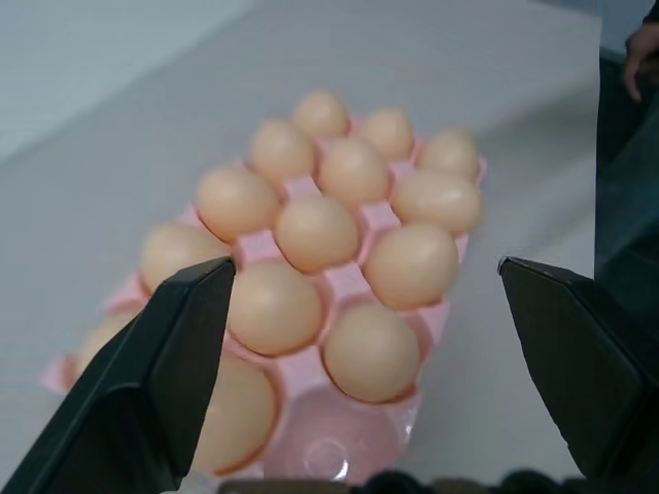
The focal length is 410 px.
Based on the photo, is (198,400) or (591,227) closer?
(198,400)

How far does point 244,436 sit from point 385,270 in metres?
0.092

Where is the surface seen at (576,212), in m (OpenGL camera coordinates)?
(0.169, 0.025, -0.279)

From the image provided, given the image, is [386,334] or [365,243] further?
[365,243]

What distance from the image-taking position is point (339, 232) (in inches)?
7.68

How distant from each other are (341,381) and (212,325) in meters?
0.088

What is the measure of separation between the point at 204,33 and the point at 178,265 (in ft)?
1.111

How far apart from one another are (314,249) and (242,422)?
0.261ft

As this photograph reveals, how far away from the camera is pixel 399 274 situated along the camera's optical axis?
0.607 feet

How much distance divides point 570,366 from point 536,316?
0.59 inches

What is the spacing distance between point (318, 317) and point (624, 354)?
12.8cm

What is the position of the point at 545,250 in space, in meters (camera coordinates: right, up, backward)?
(0.135, -0.001, -0.254)

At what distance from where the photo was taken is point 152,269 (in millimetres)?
178

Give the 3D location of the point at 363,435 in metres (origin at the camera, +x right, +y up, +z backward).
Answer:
(0.013, -0.075, -0.161)

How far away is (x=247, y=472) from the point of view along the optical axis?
5.61 inches

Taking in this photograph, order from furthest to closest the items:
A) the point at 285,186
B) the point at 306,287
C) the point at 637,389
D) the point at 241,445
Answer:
the point at 285,186
the point at 306,287
the point at 241,445
the point at 637,389

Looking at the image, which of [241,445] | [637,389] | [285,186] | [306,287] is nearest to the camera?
[637,389]

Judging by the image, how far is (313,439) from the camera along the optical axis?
0.165 metres

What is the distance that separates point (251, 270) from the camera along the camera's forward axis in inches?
6.98

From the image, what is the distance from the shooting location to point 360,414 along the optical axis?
16.5 cm

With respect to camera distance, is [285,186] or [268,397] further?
[285,186]

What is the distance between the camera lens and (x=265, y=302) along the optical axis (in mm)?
165

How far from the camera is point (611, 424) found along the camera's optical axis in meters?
0.064
